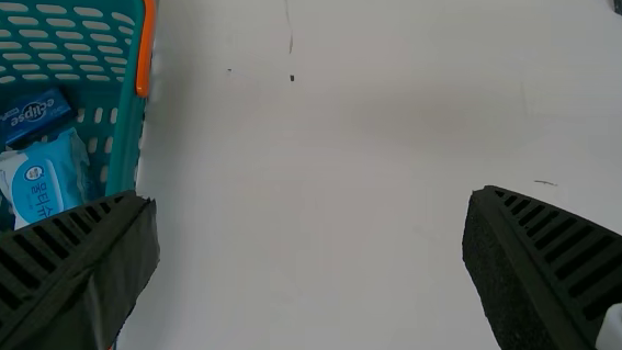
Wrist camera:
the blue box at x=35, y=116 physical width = 5 centimetres
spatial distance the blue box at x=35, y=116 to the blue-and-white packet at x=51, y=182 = 10 centimetres
